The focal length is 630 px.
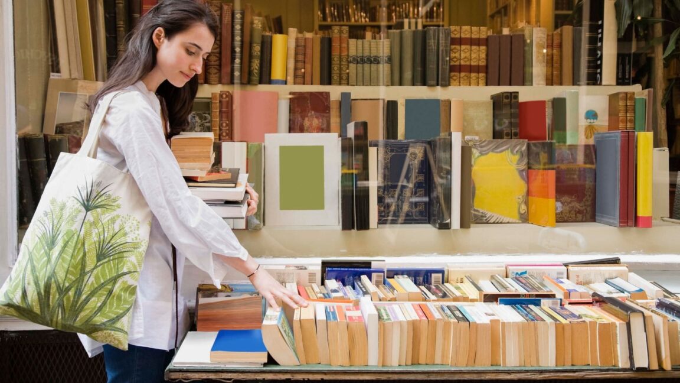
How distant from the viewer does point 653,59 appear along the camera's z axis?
9.82ft

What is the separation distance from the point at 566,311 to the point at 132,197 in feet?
4.77

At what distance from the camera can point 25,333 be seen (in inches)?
112

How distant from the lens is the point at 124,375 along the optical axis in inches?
71.8

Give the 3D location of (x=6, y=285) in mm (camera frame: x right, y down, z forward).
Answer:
(-892, 250, 1677)

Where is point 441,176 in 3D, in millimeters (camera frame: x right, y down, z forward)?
(483, -72, 2994)

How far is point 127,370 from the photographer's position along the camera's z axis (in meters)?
1.82

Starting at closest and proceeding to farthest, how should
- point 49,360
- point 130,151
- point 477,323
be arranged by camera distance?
1. point 130,151
2. point 477,323
3. point 49,360

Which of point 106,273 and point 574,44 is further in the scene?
point 574,44

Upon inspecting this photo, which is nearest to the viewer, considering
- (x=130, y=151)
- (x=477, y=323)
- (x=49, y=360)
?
(x=130, y=151)

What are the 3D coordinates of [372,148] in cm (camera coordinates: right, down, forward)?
(15, -21, 297)

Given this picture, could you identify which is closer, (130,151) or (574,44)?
(130,151)

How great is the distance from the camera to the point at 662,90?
2982 millimetres

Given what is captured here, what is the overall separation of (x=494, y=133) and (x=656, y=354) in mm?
1312

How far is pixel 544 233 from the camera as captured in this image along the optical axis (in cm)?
304

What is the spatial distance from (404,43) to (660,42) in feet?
4.04

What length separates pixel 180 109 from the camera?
6.77 feet

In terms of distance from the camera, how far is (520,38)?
2.95m

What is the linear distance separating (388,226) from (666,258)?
52.4 inches

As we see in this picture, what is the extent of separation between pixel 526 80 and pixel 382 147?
2.48 feet

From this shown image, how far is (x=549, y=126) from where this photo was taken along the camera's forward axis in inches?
119

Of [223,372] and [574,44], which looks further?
[574,44]

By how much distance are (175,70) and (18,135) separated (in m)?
1.39
